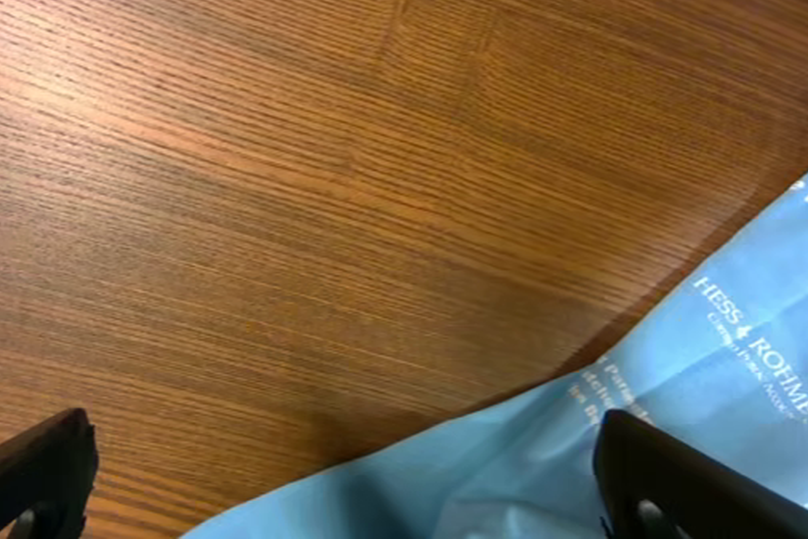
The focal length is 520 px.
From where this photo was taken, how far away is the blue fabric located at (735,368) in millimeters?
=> 224 millimeters.
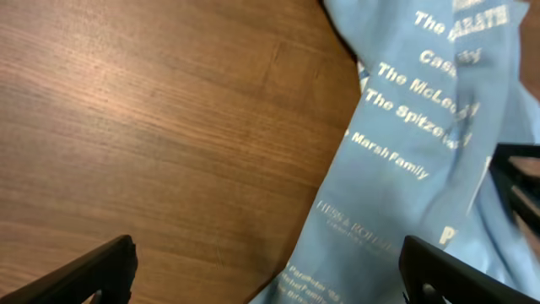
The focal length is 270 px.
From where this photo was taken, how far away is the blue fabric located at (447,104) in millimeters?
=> 187 millimeters.
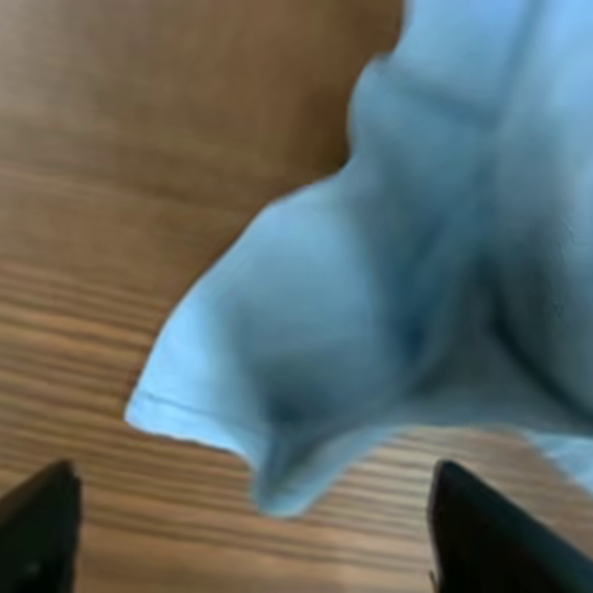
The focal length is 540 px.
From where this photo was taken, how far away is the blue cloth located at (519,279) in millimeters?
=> 203 millimeters.
